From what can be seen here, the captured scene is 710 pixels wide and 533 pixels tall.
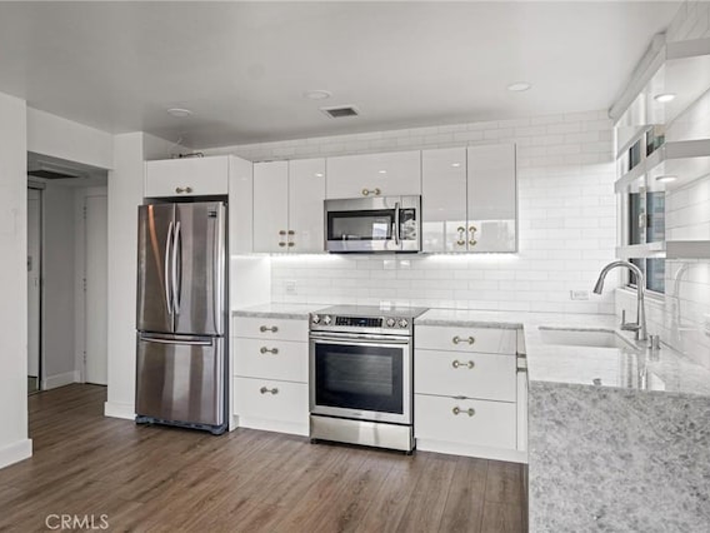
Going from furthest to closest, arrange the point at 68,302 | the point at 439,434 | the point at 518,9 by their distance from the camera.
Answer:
the point at 68,302
the point at 439,434
the point at 518,9

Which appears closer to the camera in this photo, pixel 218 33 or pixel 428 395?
pixel 218 33

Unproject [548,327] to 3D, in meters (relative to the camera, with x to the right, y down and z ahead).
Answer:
(1.23, 0.39, 3.20)

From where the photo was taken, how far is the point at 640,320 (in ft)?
8.36

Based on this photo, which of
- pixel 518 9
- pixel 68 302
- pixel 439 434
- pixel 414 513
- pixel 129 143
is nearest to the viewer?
pixel 518 9

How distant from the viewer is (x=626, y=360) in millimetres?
2066

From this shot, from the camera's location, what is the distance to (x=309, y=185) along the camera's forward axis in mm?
4038

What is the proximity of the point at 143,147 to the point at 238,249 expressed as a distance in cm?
124

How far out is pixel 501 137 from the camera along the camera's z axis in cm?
390

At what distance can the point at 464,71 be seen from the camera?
2.93 metres

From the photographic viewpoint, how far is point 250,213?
4194 mm

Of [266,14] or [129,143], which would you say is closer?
[266,14]

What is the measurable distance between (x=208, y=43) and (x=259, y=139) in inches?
78.1

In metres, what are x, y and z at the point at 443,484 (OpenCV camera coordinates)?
(0.53, 1.30, 2.99)

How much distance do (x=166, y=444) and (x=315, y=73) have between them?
2.77 meters

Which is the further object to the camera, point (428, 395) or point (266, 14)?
point (428, 395)

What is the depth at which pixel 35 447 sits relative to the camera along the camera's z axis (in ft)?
11.6

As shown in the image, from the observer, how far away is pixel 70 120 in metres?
3.87

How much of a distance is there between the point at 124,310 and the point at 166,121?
64.6 inches

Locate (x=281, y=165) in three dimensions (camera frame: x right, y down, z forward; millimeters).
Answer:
(-604, -831, 4120)

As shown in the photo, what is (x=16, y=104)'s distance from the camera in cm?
330

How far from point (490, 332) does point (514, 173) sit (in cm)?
115

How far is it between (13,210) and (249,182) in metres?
1.68
